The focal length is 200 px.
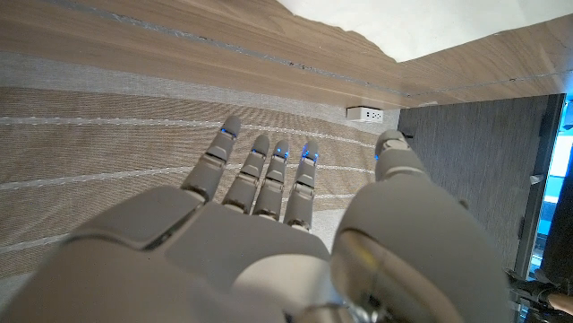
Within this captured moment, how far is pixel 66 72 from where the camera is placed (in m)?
0.400

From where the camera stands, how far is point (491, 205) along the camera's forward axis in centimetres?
145.9

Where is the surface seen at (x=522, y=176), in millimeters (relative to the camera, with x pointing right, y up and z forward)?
(1563, -48, 1339)

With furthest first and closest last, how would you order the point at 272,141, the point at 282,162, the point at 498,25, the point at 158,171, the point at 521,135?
the point at 521,135, the point at 272,141, the point at 158,171, the point at 498,25, the point at 282,162

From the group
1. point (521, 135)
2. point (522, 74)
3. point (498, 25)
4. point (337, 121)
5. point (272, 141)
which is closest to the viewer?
point (498, 25)

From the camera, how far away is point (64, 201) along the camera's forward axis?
0.417 meters

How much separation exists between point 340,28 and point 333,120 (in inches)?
22.35

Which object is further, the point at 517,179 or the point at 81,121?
the point at 517,179

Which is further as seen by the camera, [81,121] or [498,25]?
[81,121]

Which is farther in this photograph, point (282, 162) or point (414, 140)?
point (414, 140)

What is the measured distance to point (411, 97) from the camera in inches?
23.00

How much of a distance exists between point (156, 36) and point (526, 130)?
2034 mm

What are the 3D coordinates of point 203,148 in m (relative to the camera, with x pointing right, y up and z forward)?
(-0.237, 0.051, 0.546)

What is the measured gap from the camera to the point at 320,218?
0.806 metres

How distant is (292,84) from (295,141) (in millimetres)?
234

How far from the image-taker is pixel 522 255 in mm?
1343

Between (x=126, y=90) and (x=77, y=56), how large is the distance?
0.094 meters

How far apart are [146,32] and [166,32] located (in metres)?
0.027

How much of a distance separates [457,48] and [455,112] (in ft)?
5.857

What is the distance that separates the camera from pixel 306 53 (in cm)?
30.8

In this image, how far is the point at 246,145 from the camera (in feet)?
1.997

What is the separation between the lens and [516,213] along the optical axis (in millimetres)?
1370

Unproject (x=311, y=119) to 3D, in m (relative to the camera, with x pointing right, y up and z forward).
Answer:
(0.077, 0.165, 0.729)
